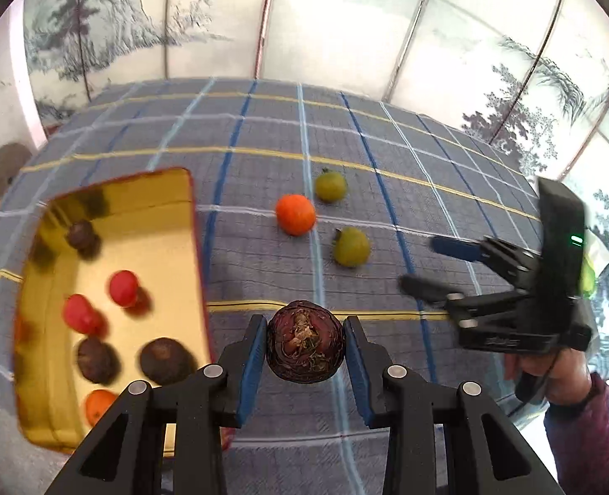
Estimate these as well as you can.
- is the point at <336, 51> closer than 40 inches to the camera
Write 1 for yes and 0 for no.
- 1
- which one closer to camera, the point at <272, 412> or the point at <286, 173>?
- The point at <272, 412>.
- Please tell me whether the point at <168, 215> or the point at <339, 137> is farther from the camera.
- The point at <339, 137>.
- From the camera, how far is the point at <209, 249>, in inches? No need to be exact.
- 9 inches.
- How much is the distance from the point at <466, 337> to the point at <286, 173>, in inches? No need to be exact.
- 10 inches.
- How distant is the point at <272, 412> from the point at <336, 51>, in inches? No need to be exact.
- 38 inches.
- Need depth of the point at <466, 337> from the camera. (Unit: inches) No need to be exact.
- 5 inches.
